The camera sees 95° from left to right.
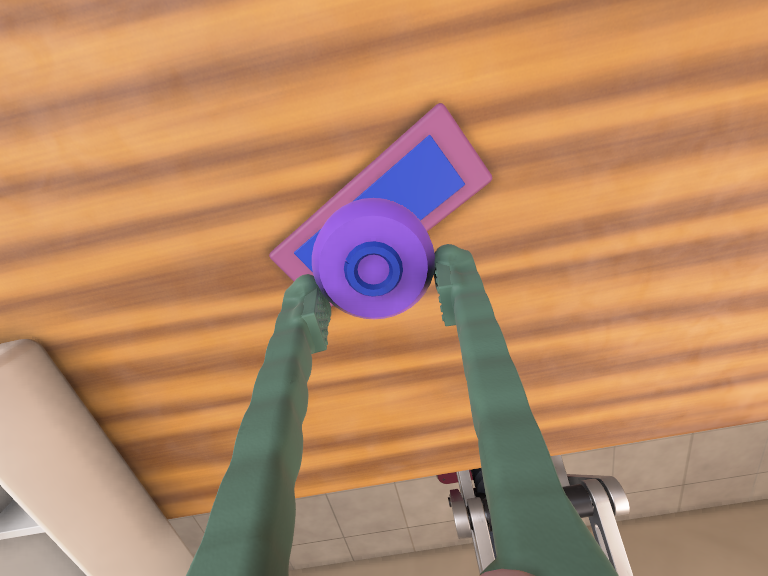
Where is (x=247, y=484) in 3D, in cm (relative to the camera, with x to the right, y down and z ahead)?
(-2.8, 4.0, 7.2)

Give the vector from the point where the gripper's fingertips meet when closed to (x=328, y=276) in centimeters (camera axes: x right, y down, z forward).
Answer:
(-2.3, -0.4, -1.7)

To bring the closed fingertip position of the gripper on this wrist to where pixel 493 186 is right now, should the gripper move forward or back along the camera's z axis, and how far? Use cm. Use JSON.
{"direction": "forward", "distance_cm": 10.9}

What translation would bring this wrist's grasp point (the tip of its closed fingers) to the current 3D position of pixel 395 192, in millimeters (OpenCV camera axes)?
(11, -72, 99)

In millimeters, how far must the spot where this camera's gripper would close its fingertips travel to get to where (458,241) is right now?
147

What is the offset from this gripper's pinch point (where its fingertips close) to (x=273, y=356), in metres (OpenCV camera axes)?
(-0.035, 0.024, -0.055)

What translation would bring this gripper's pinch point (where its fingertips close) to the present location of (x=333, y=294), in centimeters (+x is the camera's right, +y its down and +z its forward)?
(-2.1, 0.4, -1.3)

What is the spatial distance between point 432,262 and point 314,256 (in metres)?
0.05

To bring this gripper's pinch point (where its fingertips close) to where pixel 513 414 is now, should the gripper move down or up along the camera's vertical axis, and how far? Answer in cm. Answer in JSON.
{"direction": "down", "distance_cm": 2.8}

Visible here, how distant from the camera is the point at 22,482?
294 millimetres

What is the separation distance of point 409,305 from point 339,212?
0.171 feet

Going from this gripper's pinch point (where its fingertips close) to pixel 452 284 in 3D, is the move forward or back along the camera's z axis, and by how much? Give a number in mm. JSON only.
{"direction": "back", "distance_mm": 39}

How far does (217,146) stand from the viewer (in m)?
0.27

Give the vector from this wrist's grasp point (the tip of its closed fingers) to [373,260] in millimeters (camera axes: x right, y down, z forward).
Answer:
(-3, -10, -20)

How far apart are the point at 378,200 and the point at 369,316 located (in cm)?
5.3

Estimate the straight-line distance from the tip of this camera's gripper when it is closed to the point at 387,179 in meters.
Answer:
0.12

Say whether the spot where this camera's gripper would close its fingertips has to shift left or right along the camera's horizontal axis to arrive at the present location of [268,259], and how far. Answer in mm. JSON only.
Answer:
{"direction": "left", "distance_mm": 97}

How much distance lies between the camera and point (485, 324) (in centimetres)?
10.7

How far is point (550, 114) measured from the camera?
0.26 metres

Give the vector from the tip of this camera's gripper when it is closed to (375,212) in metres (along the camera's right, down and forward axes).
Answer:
(-0.002, -0.030, -0.026)
